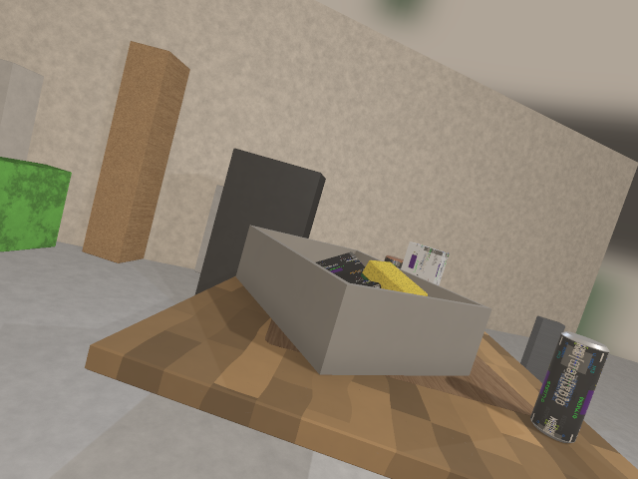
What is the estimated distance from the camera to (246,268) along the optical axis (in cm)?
74.0

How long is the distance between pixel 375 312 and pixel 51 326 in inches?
66.40

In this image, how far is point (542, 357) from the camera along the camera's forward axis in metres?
1.846

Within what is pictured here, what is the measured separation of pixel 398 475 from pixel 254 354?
0.208 meters

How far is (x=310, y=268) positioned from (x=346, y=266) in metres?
0.237

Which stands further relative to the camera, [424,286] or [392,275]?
[424,286]

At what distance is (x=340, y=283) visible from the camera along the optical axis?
446mm

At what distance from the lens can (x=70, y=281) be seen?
208.8 centimetres

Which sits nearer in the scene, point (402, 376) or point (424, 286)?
point (402, 376)

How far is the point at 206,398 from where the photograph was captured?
0.357 metres

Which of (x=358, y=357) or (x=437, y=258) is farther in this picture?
(x=437, y=258)

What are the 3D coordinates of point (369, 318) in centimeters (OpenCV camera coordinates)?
(6.6, 10.4, 46.4)

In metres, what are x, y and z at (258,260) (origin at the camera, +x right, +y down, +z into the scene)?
(-0.118, 0.042, 0.693)

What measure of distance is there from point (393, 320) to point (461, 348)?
16.6 centimetres

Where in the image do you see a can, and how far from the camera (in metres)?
(568, 386), 0.451 metres

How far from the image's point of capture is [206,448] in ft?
3.703

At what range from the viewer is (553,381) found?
1.525 ft

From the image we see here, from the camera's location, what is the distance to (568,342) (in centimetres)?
45.9
